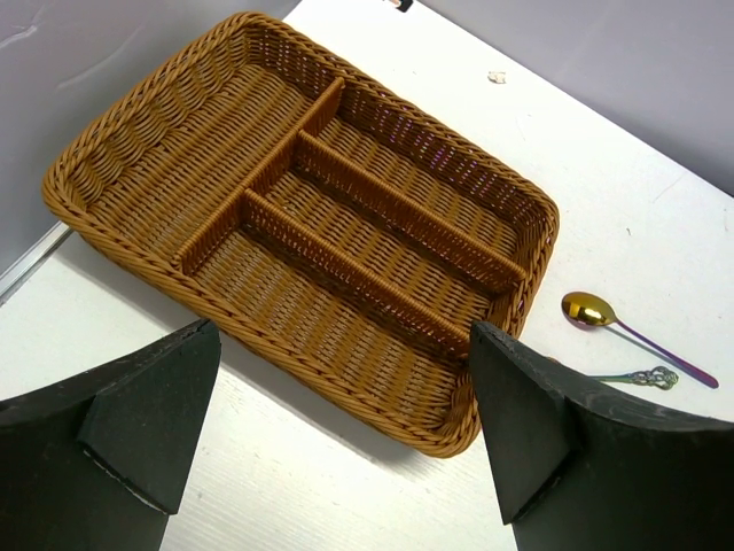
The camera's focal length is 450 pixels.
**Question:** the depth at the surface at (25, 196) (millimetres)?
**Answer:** Close to 383 millimetres.

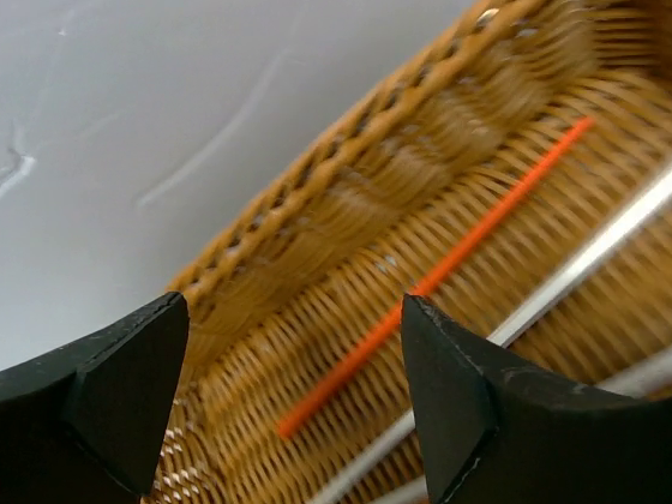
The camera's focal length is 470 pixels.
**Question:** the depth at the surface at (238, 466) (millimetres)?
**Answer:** Close to 242 millimetres.

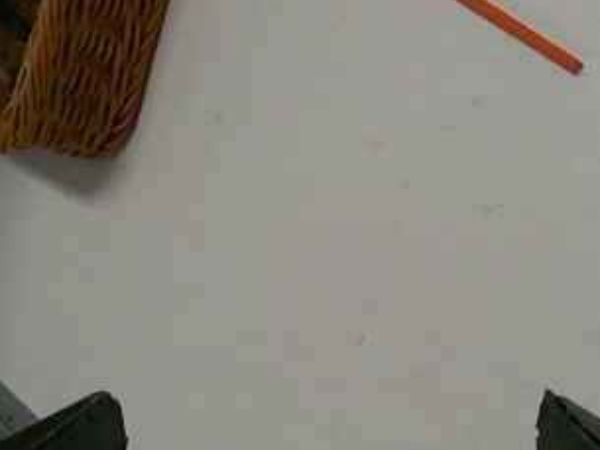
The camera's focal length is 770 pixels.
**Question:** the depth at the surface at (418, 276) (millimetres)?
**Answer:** Close to 285 millimetres.

